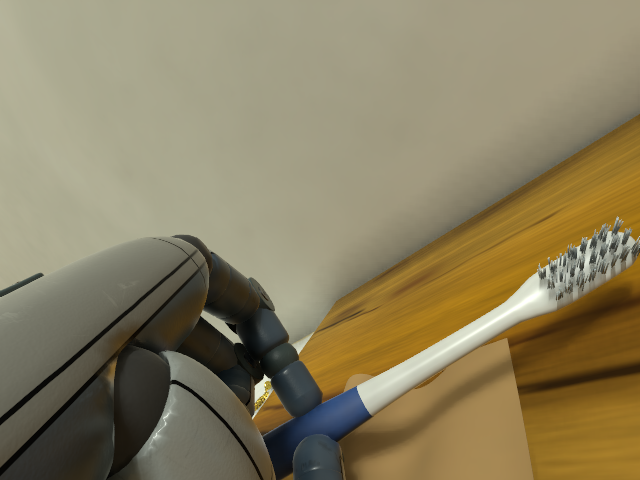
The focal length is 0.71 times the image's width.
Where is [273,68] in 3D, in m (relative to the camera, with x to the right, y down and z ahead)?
(-0.035, -0.130, 0.346)

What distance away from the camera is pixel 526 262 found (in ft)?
0.705

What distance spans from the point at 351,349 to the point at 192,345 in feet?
0.613

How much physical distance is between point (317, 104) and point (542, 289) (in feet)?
0.812

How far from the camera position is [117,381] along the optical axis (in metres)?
0.074

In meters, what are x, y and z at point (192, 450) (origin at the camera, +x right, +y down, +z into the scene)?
(-0.021, 0.035, 0.075)

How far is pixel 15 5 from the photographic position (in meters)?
0.455

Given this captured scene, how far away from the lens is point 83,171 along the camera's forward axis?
57.8 cm

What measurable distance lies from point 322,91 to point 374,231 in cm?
12.4

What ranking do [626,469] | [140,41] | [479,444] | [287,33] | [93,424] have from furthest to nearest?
[140,41]
[287,33]
[479,444]
[626,469]
[93,424]

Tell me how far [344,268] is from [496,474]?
313 millimetres

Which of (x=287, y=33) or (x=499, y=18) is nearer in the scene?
(x=499, y=18)

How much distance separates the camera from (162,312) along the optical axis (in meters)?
0.093

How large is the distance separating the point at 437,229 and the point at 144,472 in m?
0.312

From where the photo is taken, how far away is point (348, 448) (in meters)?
0.166

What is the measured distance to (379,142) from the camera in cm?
33.7

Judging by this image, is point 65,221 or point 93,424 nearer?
point 93,424

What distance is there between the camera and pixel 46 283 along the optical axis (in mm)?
82

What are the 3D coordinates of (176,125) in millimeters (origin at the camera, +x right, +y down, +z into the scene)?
(-138, -110, 439)

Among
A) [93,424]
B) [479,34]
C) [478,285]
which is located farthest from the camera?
[479,34]

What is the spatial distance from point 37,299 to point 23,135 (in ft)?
2.120

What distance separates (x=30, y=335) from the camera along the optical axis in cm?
6.6

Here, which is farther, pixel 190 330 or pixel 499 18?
pixel 499 18
